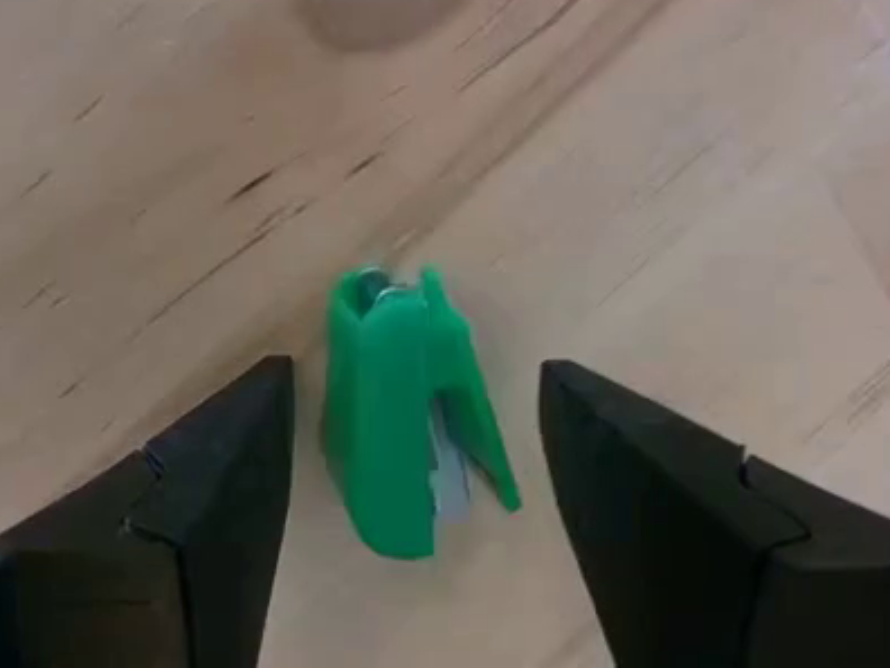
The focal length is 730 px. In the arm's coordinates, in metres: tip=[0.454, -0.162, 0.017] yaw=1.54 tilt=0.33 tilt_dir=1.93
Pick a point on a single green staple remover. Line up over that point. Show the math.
Single green staple remover: pixel (403, 410)
Spot straight below the gripper: (416, 397)
Offset right in the image ≈ -0.005 m
Offset up in the image ≈ 0.001 m
Image right, in the arm's axes = (cos(yaw), sin(yaw)) = (cos(1.54), sin(1.54)) = (0.031, 1.000)
Image up, in the arm's axes = (-sin(yaw), cos(yaw)) = (-1.000, 0.031)
Move = offset right × image right + offset up × image up = -0.005 × (0.031, 1.000) + 0.001 × (-1.000, 0.031) = (-0.001, -0.005) m
Goal = tip + move = (0.454, -0.162) + (-0.001, -0.005) = (0.453, -0.167) m
Length of the move = √((-0.001)² + (-0.005)²) = 0.005 m
Lined up to begin with (within 0.02 m)? 0.005 < 0.02, so yes
